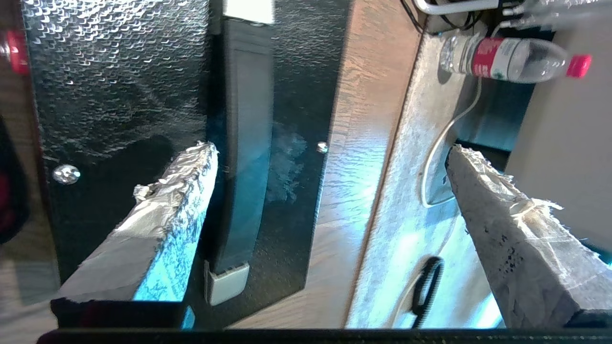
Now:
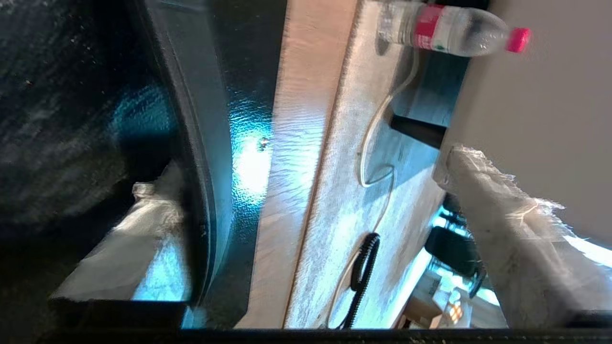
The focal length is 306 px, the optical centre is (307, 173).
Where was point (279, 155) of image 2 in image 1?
[346, 168]
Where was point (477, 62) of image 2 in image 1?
[542, 89]
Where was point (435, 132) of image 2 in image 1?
[500, 156]
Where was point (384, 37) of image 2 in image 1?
[446, 68]
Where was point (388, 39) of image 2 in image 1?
[449, 69]
